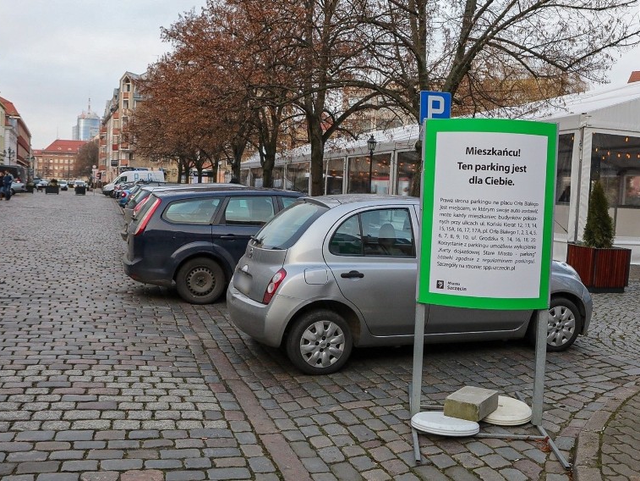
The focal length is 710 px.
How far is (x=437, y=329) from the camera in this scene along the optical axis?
22.0ft

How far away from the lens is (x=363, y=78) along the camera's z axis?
1829 cm

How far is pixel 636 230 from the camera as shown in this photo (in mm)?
16964

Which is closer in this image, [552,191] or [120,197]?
[552,191]

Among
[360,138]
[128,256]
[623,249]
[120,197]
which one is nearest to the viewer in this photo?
[128,256]

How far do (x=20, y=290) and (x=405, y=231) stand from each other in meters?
6.41

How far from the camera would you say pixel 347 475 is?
4275mm

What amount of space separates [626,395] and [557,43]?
36.8 feet

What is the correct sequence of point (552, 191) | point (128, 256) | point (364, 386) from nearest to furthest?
point (552, 191), point (364, 386), point (128, 256)

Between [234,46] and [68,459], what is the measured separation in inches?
728

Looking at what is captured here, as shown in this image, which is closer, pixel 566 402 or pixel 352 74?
pixel 566 402

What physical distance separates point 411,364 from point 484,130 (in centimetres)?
276

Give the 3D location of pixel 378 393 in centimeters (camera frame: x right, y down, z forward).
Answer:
(48, 126, 588)

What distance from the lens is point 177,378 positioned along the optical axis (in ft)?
20.3

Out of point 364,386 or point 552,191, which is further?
point 364,386

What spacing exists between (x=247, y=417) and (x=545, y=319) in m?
2.28

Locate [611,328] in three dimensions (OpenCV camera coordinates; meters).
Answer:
(3.68, 1.11, 8.94)

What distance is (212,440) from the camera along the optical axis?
4.76 m

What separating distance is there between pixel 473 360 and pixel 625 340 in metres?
2.37

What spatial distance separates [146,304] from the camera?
388 inches

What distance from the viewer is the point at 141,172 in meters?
60.5

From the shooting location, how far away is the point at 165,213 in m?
9.98

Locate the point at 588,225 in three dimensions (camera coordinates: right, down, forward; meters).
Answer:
(4.70, -0.26, 12.39)
